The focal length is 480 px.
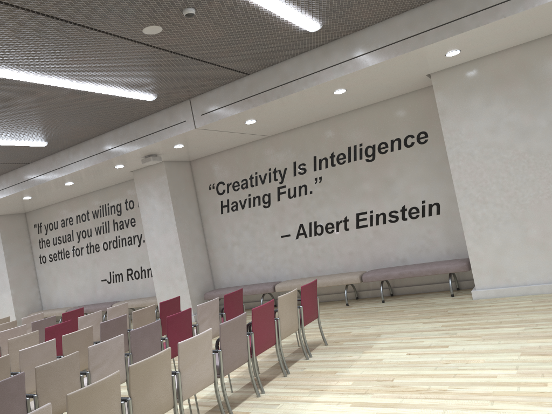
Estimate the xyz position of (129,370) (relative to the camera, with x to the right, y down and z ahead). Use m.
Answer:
(-1.10, 1.23, 3.60)

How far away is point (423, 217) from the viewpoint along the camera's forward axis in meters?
8.43

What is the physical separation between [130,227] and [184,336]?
694 cm

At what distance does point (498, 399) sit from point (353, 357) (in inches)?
78.9

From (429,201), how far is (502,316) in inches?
107

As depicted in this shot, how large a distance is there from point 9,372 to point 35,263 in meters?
10.2

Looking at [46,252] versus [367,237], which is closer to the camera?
[367,237]

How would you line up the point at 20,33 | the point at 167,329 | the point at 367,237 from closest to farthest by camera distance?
the point at 20,33, the point at 167,329, the point at 367,237

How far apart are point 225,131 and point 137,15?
154 inches

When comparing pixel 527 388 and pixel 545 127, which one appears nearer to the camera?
pixel 527 388

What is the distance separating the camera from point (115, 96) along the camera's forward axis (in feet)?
23.0

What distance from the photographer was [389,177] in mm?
8680

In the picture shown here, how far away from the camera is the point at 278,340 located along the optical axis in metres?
5.50

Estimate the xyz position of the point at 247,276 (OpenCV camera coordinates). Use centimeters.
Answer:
(-62, 151, 1046)

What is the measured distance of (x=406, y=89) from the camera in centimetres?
804

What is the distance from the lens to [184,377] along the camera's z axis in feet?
13.5

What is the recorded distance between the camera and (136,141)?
857 centimetres

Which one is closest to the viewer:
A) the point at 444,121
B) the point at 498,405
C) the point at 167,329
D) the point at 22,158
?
the point at 498,405

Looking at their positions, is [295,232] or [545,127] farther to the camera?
[295,232]

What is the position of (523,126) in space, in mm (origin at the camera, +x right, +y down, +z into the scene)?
(3509, -1140, 6771)

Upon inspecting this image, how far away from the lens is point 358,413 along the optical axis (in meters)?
4.07

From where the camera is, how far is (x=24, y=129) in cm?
773

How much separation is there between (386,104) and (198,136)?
3.43 m
